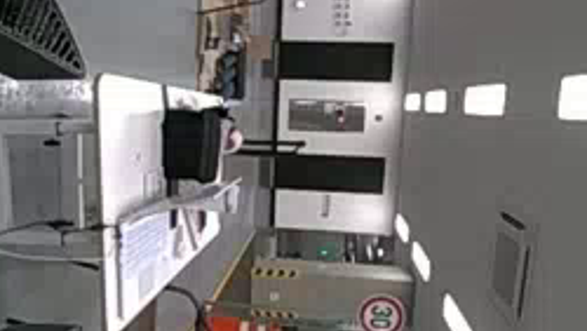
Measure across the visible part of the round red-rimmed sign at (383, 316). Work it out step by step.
Real span ≈ 41.4 cm
Edges: (360, 316), (402, 316)
Apparent span = 402 - 360 = 42 px
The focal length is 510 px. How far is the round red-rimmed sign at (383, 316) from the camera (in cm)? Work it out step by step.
Distance = focal length × real span / apparent span = 510 × 41.4 / 42 = 502.7 cm
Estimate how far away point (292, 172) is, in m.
10.51
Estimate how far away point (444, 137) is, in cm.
676.2
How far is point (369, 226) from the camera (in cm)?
1033.4
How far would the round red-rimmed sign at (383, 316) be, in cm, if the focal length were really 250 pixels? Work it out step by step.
Distance = focal length × real span / apparent span = 250 × 41.4 / 42 = 246.4 cm
